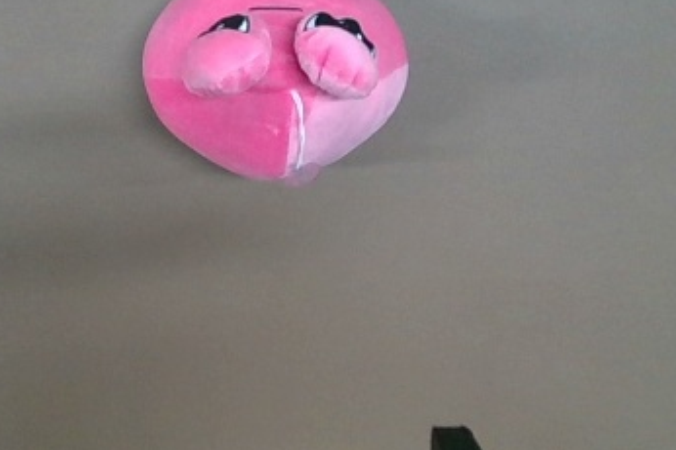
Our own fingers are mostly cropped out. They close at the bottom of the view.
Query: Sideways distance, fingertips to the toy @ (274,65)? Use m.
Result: right: 0.023 meters
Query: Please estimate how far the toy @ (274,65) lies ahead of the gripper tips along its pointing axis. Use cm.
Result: about 31.0 centimeters
